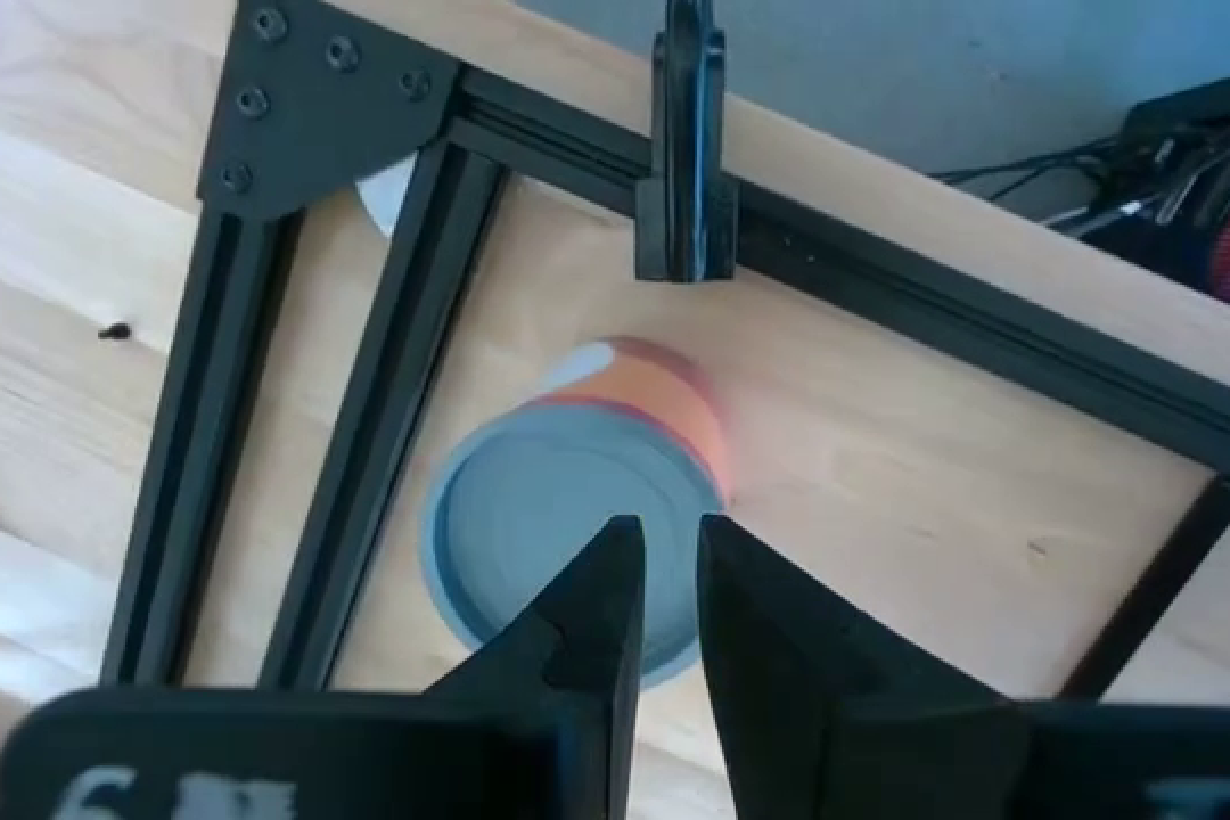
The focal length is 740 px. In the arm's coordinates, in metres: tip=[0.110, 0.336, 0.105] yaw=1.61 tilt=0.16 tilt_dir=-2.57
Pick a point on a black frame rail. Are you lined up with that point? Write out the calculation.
Black frame rail: at (345, 94)
Where the gripper would land: (663, 484)
Error right in the image: about -0.081 m
Error up in the image: about 0.082 m
Image right, in the arm's axes = (cos(yaw), sin(yaw)) = (cos(1.61), sin(1.61)) = (-0.039, 0.999)
Image up, in the arm's axes = (-sin(yaw), cos(yaw)) = (-0.999, -0.039)
Move = error right * image right + error up * image up = -0.081 * (-0.039, 0.999) + 0.082 * (-0.999, -0.039) = (-0.079, -0.084) m
Target = tip + move = (0.110, 0.336) + (-0.079, -0.084) = (0.031, 0.252) m
Length of the move = sqrt((-0.079)^2 + (-0.084)^2) = 0.115 m
Lined up (within 0.02 m)? 0.115 >= 0.02, so no
